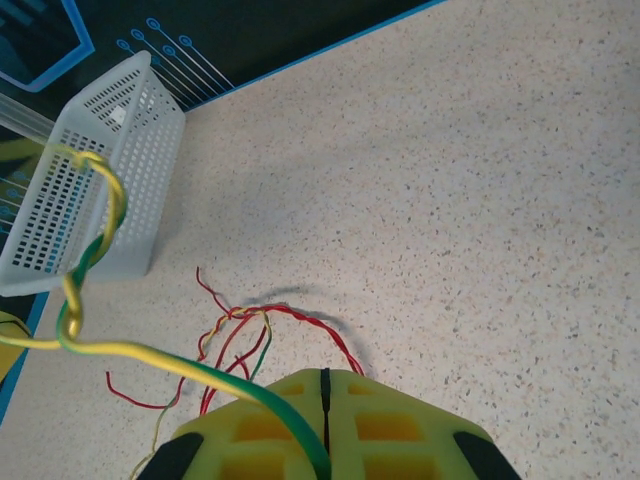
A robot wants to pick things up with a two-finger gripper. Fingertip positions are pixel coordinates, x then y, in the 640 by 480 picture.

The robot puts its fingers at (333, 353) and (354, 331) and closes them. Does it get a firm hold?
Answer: Yes

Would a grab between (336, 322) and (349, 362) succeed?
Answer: No

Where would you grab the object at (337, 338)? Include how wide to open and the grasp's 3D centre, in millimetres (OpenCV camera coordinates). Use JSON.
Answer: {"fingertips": [[321, 342], [337, 315]], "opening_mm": 28, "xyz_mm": [7, 74, 342]}

